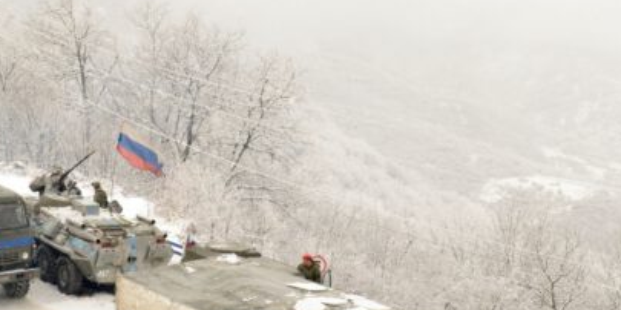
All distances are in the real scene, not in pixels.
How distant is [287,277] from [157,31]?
44094 millimetres

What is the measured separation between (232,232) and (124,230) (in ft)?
59.0

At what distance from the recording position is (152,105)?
167 feet

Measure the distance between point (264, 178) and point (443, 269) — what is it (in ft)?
44.0

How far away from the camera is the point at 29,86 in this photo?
60244 mm

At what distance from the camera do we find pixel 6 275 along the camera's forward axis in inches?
716

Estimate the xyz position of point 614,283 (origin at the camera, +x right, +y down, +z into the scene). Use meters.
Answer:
(14.76, 6.24, 40.92)

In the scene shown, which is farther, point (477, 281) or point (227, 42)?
point (227, 42)

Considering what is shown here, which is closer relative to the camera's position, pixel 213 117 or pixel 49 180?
pixel 49 180

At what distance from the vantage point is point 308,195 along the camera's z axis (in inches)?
1897

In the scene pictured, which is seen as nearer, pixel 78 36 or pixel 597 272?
pixel 597 272

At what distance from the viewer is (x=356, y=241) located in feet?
184

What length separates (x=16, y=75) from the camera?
61.7m

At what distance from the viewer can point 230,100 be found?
47173mm

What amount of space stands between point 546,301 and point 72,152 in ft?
108

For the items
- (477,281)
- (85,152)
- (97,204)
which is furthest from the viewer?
(85,152)

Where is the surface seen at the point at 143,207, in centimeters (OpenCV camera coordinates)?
(-624, 197, 3055)

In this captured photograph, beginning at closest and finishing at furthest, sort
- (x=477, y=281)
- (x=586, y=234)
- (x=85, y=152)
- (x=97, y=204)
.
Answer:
(x=97, y=204)
(x=477, y=281)
(x=85, y=152)
(x=586, y=234)

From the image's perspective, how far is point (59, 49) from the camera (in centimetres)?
5163

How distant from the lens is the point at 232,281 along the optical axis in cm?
1167

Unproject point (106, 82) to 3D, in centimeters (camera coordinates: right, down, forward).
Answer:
(-1443, -515, 5782)

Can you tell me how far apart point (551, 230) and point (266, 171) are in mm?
15645

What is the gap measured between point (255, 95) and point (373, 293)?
41.3 feet
